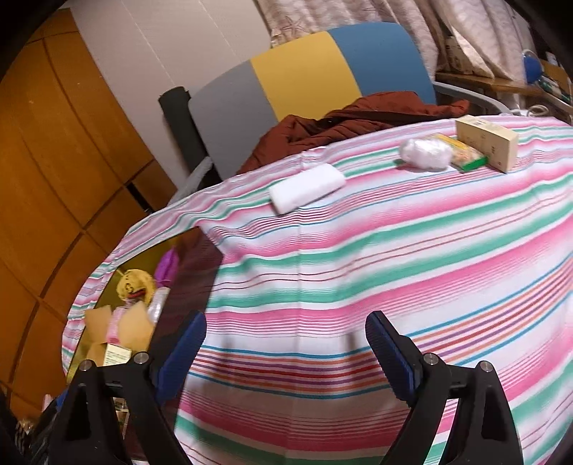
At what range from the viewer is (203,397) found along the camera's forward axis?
0.148 meters

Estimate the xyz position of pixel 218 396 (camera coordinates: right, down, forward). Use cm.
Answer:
(-5.4, 11.8, 14.4)

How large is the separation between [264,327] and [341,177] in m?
0.202

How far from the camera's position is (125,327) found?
21.0 centimetres

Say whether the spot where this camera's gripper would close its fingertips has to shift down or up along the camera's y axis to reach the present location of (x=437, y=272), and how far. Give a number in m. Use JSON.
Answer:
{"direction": "up", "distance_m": 0.020}

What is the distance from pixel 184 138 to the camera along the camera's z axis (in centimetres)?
99.6

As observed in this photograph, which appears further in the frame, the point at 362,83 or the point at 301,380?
the point at 362,83

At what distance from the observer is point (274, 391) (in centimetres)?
13.3

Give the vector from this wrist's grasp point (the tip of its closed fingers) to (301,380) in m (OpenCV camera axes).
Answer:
(0.010, 0.053, 0.004)

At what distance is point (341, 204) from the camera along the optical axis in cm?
25.0

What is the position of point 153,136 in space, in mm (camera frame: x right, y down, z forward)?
(-866, -750, 1121)

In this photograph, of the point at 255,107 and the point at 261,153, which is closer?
the point at 261,153

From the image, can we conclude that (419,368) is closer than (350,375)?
Yes

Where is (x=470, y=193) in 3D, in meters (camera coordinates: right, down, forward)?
(0.206, -0.064, 0.174)

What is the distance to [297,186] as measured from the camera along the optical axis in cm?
27.6

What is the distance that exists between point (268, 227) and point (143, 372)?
22.5 cm

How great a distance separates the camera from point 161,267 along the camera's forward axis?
26.5cm

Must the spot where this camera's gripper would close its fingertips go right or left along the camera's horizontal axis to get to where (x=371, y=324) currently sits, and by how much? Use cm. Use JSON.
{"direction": "right", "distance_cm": 4.3}

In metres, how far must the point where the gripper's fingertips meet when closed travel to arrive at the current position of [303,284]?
0.065

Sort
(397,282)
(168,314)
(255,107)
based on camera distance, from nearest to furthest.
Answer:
(397,282), (168,314), (255,107)

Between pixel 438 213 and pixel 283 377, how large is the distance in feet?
0.662

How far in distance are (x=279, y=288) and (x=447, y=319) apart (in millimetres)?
144

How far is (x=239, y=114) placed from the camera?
83.6cm

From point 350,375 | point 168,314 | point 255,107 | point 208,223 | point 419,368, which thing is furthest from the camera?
point 255,107

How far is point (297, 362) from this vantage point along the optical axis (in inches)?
5.67

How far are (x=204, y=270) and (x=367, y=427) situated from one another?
0.729 feet

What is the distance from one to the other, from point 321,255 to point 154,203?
1.295 m
